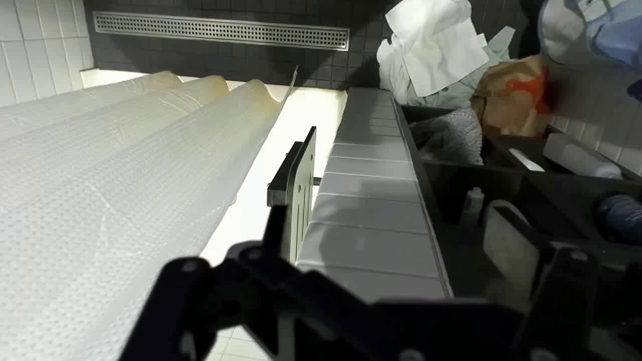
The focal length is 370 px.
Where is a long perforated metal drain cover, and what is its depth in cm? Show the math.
Position in the image: (221, 31)
Edges: (93, 21), (349, 40)
Span in the image = √((349 - 93)² + (40 - 21)²) = 257 px
Physical span ≈ 95.0 cm
Depth = focal length × physical span / span in the image = 370 × 95.0 / 257 = 136.8 cm
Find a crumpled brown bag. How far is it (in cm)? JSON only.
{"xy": [514, 101], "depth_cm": 97.0}
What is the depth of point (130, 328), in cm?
31.9
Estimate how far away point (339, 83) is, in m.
1.28
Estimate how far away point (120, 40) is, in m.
1.37
